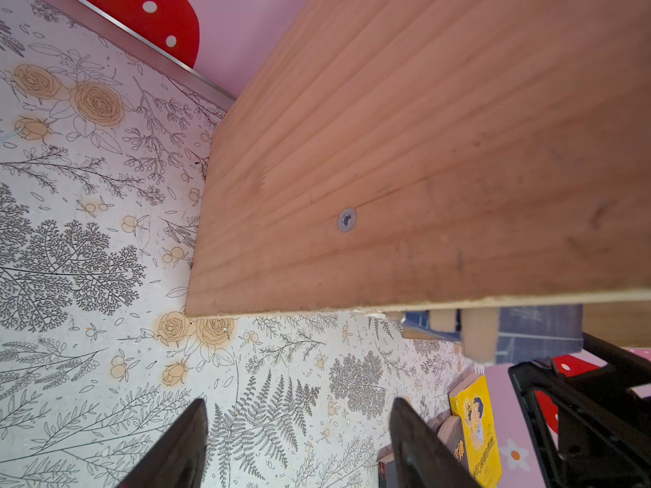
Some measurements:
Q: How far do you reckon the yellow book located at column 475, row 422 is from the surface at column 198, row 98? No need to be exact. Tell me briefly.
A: The distance is about 74 centimetres.
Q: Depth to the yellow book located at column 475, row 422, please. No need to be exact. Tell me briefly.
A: 59 centimetres from the camera.
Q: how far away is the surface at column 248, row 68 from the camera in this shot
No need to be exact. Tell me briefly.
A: Approximately 33 centimetres.
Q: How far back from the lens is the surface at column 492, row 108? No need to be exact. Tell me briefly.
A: Maybe 9 centimetres.
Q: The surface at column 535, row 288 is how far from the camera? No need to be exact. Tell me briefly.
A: 7 centimetres or so.
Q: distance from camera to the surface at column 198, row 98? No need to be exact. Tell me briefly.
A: About 31 centimetres.
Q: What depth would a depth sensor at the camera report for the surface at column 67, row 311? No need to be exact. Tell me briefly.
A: That's 19 centimetres.
